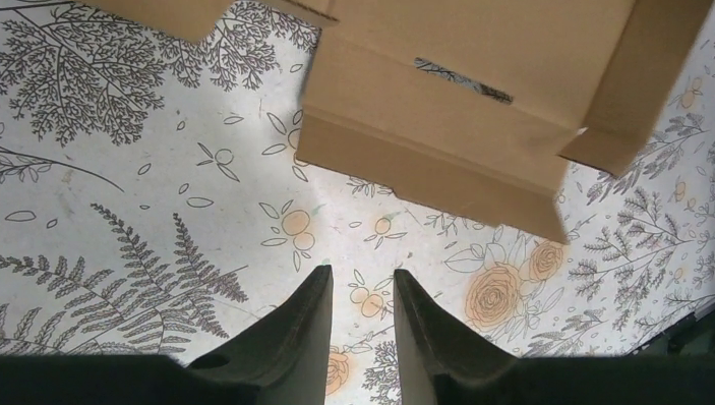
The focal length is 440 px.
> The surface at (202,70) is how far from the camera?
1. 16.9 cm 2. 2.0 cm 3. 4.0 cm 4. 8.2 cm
1.
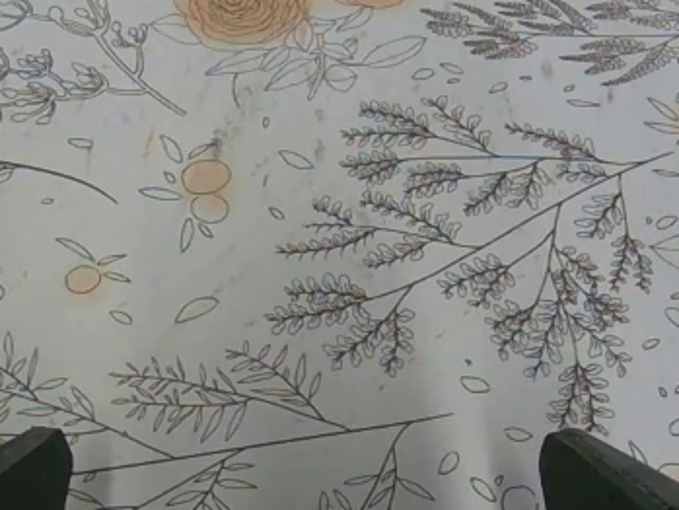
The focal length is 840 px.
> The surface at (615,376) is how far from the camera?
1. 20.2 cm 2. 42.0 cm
1.
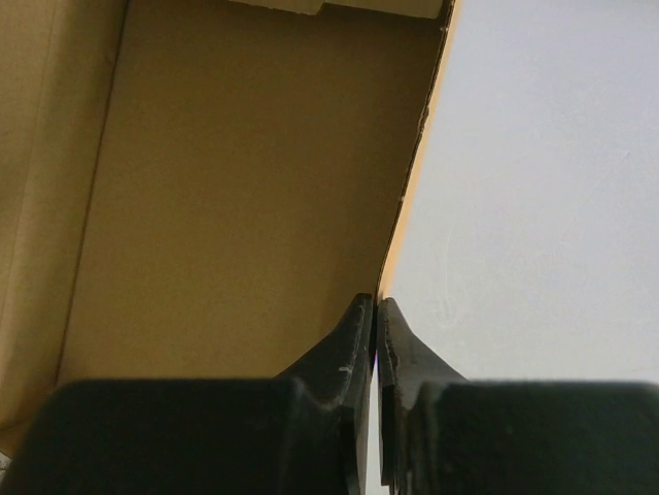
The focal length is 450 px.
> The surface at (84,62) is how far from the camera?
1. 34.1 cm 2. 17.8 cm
2.
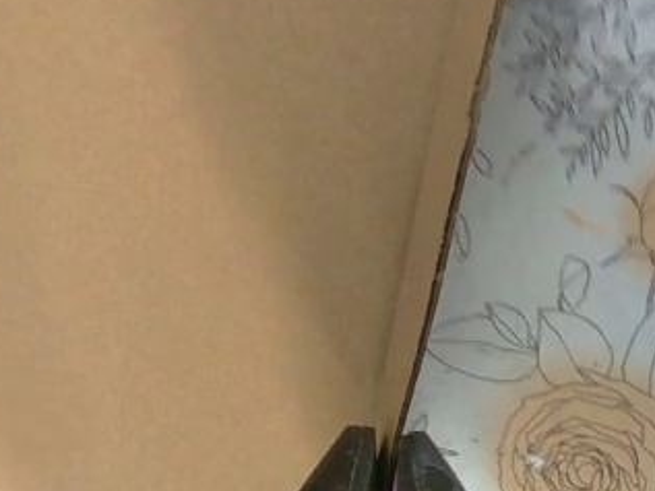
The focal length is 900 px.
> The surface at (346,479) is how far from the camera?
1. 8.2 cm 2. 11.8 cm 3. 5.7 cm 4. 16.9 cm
2.
